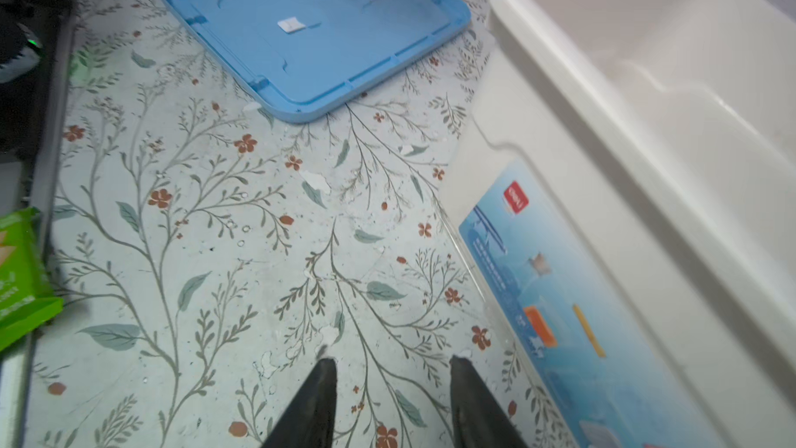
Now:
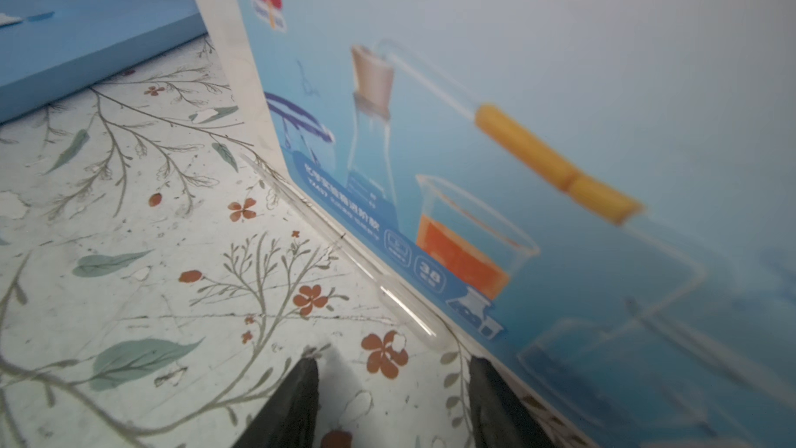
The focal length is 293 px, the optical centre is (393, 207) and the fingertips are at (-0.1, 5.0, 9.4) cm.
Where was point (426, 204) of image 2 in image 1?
[537, 304]
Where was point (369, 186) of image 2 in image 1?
[513, 277]
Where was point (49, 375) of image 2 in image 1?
[352, 284]
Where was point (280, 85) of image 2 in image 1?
[488, 218]
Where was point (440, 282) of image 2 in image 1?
[524, 326]
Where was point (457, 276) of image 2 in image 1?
[535, 330]
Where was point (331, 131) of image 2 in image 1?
[507, 251]
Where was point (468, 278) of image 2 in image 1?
[540, 334]
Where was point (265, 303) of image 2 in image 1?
[432, 288]
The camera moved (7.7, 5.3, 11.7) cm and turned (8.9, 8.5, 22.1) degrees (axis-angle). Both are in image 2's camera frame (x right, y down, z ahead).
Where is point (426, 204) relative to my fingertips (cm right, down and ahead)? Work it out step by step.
In image 1: (537, 304)
Lens distortion: small
With the camera's turn undone = (537, 304) rotated by (-8.9, -8.5, -22.1) degrees = (526, 294)
Parallax in x = 526 - 426 = 100 px
Pixels from centre = 526 - 393 = 133 px
Depth = (focal length * move right - pixels from centre * move ahead) / parallax = (293 * 7.7 - 133 * 11.7) / 100 = (2256.1 - 1556.1) / 100 = 700 / 100 = 7.0 cm
Right of the camera = (x - centre x) * depth / focal length = (426 - 393) * 7.0 / 293 = 0.8 cm
Down from the camera = (y - centre y) * depth / focal length = (204 - 207) * 7.0 / 293 = -0.1 cm
From the fingertips = (right, down, depth) - fingertips = (0.8, -0.1, 7.0) - (-0.1, 5.0, 9.4) = (0.9, -5.1, -2.4) cm
Between the fingers? no
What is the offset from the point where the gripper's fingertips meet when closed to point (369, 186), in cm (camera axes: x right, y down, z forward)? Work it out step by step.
In image 1: (513, 277)
Lens distortion: small
With the camera's turn undone = (513, 277) rotated by (-8.9, -8.5, -22.1) degrees = (494, 279)
Parallax in x = 494 - 369 = 125 px
Pixels from centre = 494 - 393 = 101 px
Depth = (focal length * move right - pixels from centre * move ahead) / parallax = (293 * 7.7 - 101 * 11.7) / 125 = (2256.1 - 1181.7) / 125 = 1074.4 / 125 = 8.6 cm
Right of the camera = (x - centre x) * depth / focal length = (369 - 393) * 8.6 / 293 = -0.7 cm
Down from the camera = (y - centre y) * depth / focal length = (186 - 207) * 8.6 / 293 = -0.6 cm
From the fingertips = (right, down, depth) - fingertips = (-0.7, -0.6, 8.6) - (-0.1, 5.0, 9.4) = (-0.6, -5.6, -0.8) cm
Between the fingers? no
